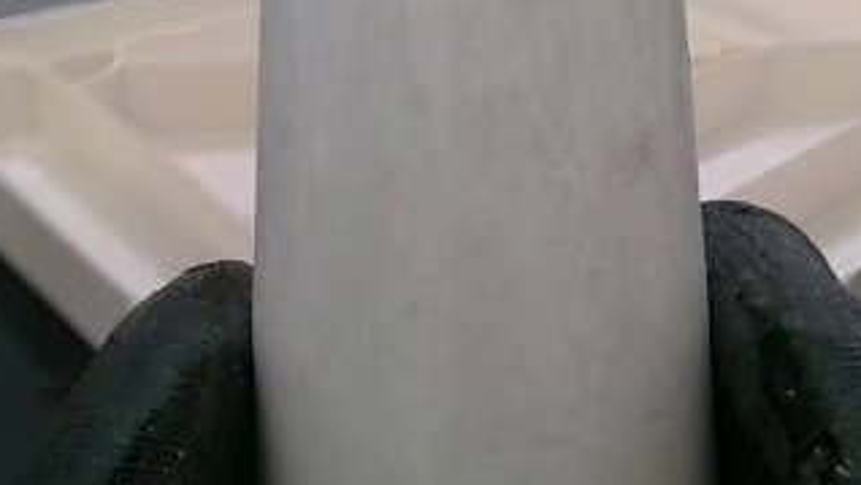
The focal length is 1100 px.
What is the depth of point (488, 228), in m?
0.07
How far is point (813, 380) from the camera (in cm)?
6.5
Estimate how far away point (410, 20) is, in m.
0.08
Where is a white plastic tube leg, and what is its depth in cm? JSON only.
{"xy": [477, 304], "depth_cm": 7.1}
